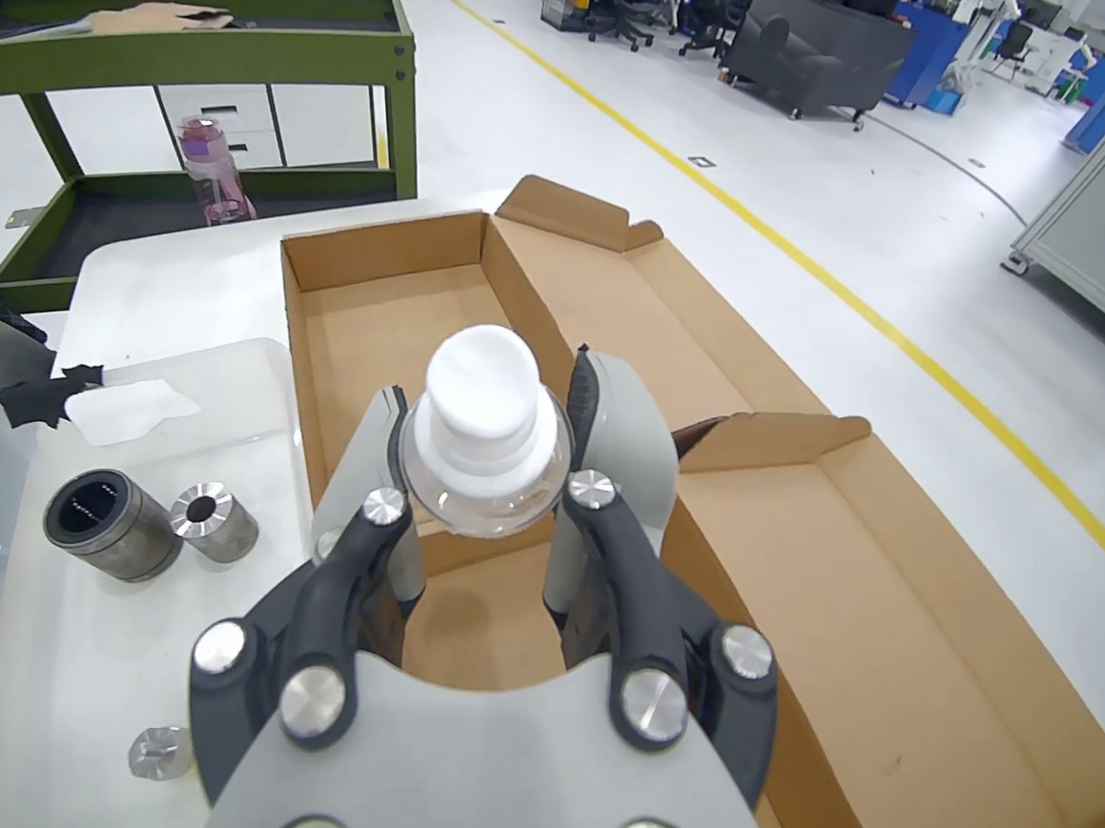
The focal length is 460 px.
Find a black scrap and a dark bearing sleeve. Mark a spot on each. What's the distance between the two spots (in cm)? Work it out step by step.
Black scrap: at (52, 390), depth ≈ 28.0 cm
Dark bearing sleeve: at (106, 524), depth ≈ 25.8 cm
Offset in the image plane ≈ 9.8 cm
Depth offset = 28.0 - 25.8 = 2.2 cm
Total distance = √(offset in the image plane² + depth offset²) = √(9.8² + 2.2²) = 10.0 cm
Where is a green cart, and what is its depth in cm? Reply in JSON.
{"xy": [148, 59], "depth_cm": 47.3}
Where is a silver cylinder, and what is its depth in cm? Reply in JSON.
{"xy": [216, 520], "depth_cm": 28.5}
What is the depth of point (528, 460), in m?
0.094
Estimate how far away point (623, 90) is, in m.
2.908
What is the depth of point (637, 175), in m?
2.110
